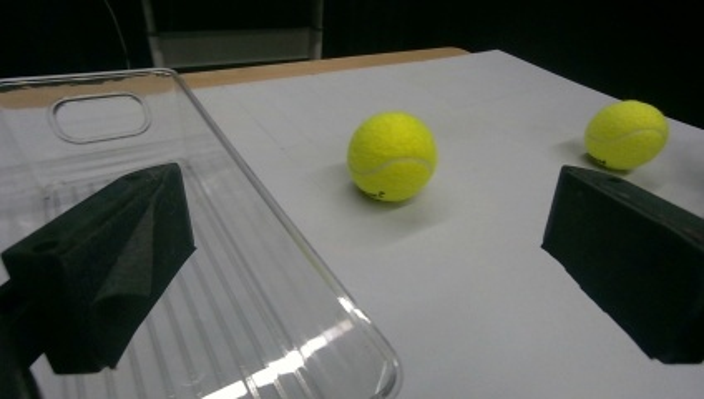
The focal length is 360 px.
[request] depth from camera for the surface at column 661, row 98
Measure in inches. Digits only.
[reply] 24.8
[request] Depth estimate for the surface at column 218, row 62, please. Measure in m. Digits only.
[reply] 1.572
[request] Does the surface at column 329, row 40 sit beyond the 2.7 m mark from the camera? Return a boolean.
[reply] false
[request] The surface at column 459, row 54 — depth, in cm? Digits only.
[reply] 69.4
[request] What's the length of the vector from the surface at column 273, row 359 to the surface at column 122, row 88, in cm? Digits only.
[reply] 19.9
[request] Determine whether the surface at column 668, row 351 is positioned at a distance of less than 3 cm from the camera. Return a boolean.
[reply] false
